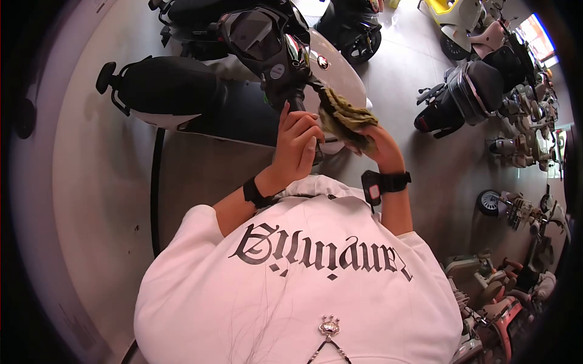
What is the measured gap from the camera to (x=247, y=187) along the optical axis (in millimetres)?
341

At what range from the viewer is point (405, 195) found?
0.329 metres

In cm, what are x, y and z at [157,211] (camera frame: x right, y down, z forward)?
(-146.0, 40.8, 155.8)

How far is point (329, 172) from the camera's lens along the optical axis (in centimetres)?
137.1

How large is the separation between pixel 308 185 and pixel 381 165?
0.591 ft

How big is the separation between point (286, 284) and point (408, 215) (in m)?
0.299

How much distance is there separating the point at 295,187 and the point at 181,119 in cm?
103.0

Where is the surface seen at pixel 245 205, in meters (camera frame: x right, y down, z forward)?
(-0.088, 0.058, 0.322)

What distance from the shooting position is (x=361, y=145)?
0.329 meters

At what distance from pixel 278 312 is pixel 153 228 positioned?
208.0 cm

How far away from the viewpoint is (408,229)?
12.86 inches

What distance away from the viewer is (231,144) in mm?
1273

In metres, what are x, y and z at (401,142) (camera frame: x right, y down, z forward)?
(0.874, -0.249, 1.349)

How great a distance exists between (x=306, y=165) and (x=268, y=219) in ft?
0.328

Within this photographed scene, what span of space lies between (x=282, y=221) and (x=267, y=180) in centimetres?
12.4

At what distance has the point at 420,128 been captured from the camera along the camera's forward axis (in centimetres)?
103.5

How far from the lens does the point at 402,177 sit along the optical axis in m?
0.325

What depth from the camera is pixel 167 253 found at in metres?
0.188
